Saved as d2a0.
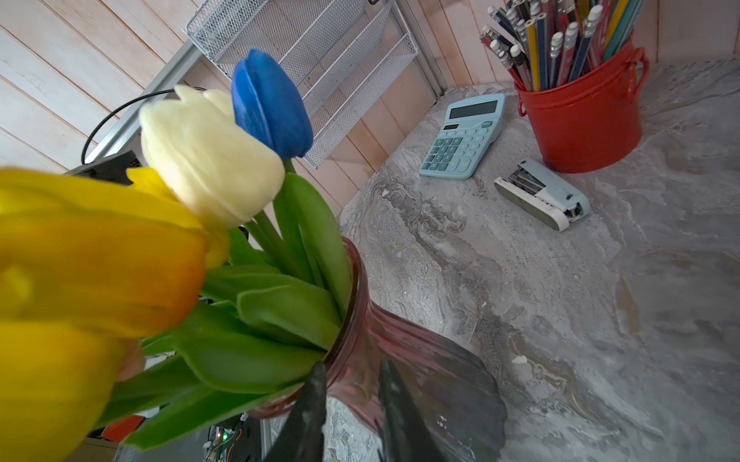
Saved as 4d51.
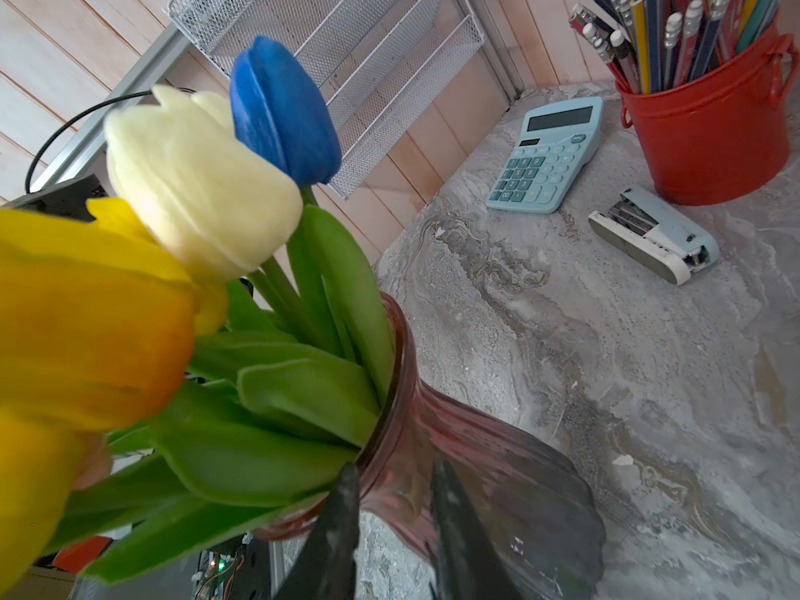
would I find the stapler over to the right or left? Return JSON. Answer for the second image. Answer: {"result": "right"}
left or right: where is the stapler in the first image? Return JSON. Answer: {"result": "right"}
